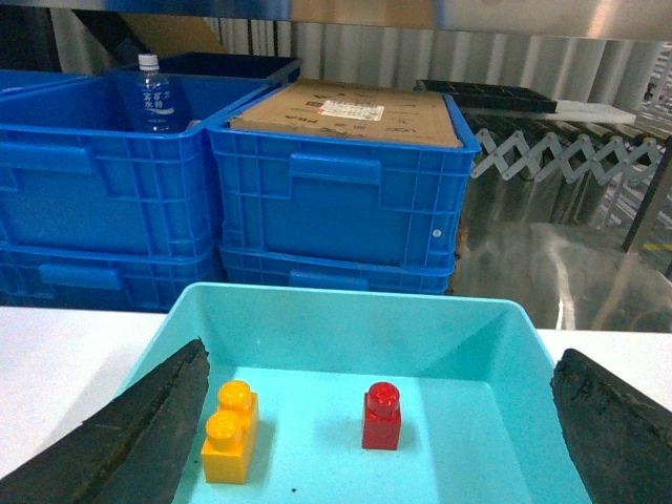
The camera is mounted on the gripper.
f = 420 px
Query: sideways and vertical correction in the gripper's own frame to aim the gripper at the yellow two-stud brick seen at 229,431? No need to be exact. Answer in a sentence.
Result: Move 9 cm left and 19 cm down.
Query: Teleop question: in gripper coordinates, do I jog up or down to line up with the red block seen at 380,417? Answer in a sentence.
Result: Move down.
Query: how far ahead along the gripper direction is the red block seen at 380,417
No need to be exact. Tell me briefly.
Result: Around 16 cm forward.
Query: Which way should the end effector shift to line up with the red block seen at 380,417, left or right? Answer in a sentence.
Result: It's right for the red block seen at 380,417.
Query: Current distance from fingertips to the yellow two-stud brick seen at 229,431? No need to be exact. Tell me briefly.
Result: Around 25 cm, I'd say.
